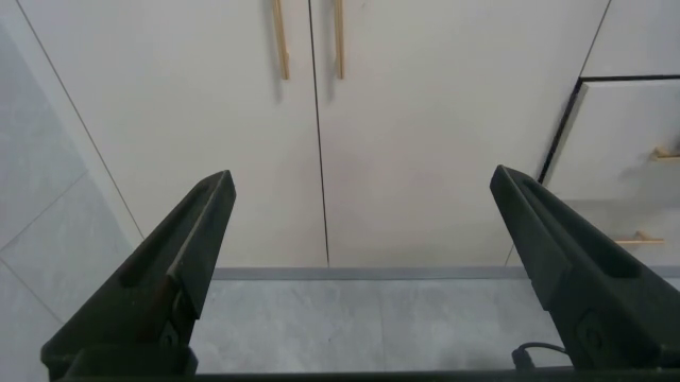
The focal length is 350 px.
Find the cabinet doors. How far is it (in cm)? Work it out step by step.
Location: (426, 126)
Edges: (321, 133), (553, 133)
Size in the image = 553 - 321 = 232 px
Real size ~ 38.4 cm
Depth = focal length * real size / size in the image = 350 * 38.4 / 232 = 57.9 cm
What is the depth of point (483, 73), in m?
0.52
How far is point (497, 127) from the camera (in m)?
0.57
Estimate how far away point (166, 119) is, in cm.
56.7
